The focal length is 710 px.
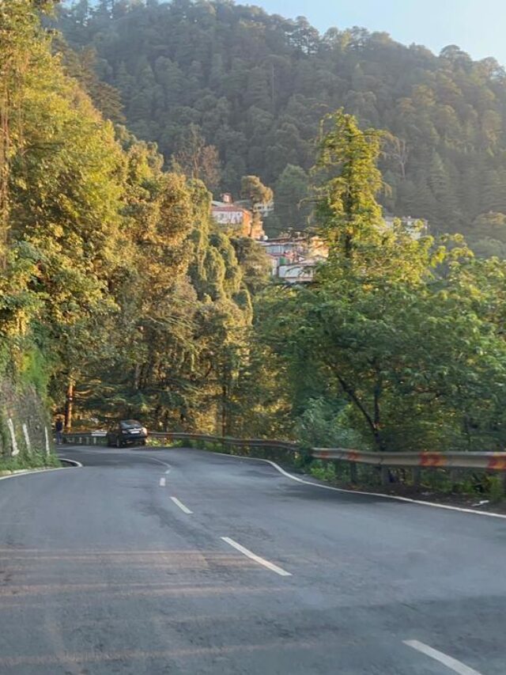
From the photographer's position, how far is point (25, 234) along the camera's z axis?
22.0 metres

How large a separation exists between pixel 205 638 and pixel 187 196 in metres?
33.6

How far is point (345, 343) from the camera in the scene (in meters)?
16.1

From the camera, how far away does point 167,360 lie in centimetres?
4700

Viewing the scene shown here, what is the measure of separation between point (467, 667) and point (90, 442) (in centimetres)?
4811

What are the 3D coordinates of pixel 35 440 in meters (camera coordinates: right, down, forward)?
(-8.21, 3.87, 26.83)

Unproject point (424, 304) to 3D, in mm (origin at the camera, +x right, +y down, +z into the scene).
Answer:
(3698, -717, 15375)

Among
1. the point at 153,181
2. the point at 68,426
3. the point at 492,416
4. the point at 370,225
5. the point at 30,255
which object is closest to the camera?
the point at 492,416

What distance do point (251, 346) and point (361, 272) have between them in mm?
14652

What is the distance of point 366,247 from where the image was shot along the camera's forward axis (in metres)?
20.1

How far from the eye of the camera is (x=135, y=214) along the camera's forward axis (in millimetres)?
33250

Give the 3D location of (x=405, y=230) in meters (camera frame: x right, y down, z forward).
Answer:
(4.69, -3.27, 21.83)

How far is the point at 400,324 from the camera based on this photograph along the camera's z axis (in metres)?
15.4

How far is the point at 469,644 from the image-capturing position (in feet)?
15.8

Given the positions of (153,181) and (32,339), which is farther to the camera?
(153,181)

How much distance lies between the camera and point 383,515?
1102cm

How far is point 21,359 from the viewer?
25.6 meters

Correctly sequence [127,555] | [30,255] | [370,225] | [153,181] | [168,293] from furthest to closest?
[168,293], [153,181], [370,225], [30,255], [127,555]

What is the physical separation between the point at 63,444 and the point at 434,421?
38535mm

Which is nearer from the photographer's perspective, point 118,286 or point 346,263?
point 346,263

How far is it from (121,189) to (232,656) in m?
22.4

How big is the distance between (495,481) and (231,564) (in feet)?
23.8

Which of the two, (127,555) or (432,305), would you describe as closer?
(127,555)
